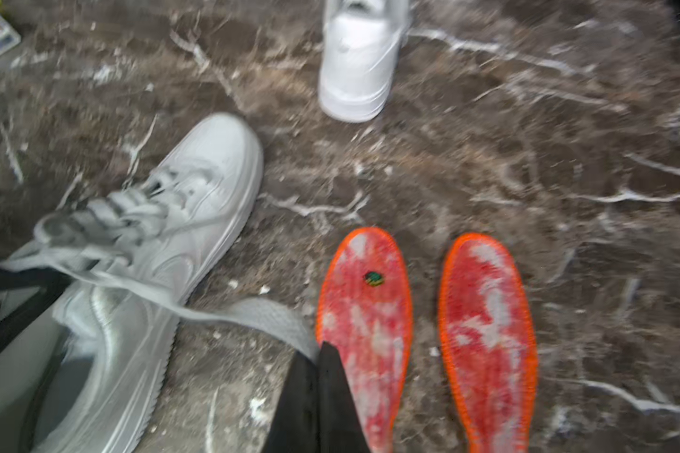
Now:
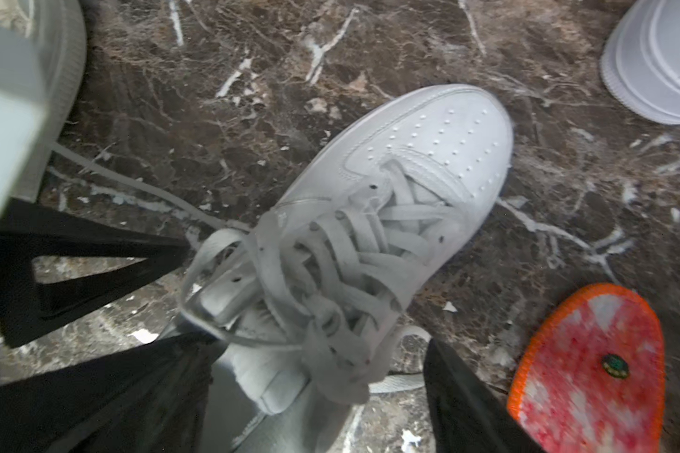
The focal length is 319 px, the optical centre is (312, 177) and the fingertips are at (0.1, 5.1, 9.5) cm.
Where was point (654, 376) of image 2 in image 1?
[398, 274]
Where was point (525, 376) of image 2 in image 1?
[321, 313]
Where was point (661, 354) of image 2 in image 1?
[399, 258]
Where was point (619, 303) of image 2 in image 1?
[366, 237]
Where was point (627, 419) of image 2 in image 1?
[388, 309]
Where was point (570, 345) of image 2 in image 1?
[343, 278]
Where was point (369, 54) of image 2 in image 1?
[172, 141]
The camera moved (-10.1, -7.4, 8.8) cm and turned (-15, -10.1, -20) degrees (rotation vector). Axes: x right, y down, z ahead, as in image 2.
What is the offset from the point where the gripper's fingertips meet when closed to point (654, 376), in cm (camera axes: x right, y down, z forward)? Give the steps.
Same point in image 1: (398, 274)
Lens distortion: small
Corrected for the turn = (398, 274) rotated by (15, 10.1, 20) degrees = (429, 225)
Parallax in x = 429 - 654 = -225 px
Pixels from centre = 429 - 312 = 117 px
Depth = (focal length * move right - pixels from centre * move ahead) / parallax = (319 * (-10.1) - 117 * 8.8) / (-225) = (-3221.9 - 1029.6) / (-225) = -4251.5 / (-225) = 18.9 cm
Right of the camera: about 20.4 cm
Down from the camera: about 11.0 cm
From the fingertips = (right, down, depth) - fingertips = (20.4, 11.0, 18.9) - (0.1, 5.1, 9.5) = (20.3, 5.9, 9.4) cm
Between the fingers? no
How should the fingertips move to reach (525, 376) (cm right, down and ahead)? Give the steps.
Same point in image 1: (321, 313)
Lens distortion: small
Corrected for the turn = (321, 313) rotated by (15, 10.1, 20) degrees = (344, 229)
Parallax in x = 344 - 525 = -181 px
Pixels from centre = 344 - 312 = 32 px
Depth = (focal length * move right - pixels from centre * move ahead) / parallax = (319 * (-10.1) - 32 * 8.8) / (-181) = (-3221.9 - 281.6) / (-181) = -3503.5 / (-181) = 19.4 cm
Right of the camera: about 13.1 cm
Down from the camera: about 11.4 cm
From the fingertips = (right, down, depth) - fingertips = (13.1, 11.4, 19.4) - (0.1, 5.1, 9.5) = (13.0, 6.3, 9.9) cm
Between the fingers? no
